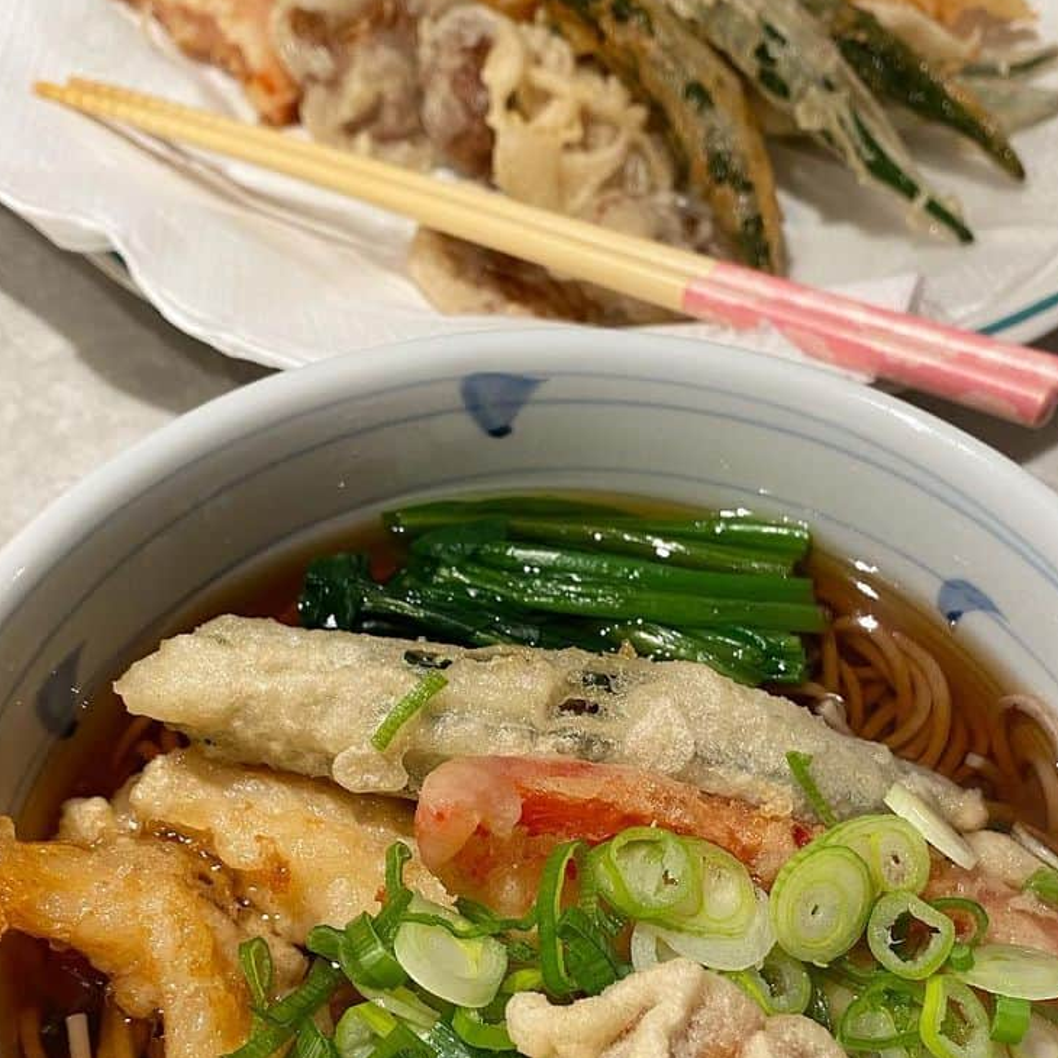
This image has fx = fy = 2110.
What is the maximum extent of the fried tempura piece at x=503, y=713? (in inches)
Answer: From one end to the other, the fried tempura piece at x=503, y=713 is roughly 5 inches.
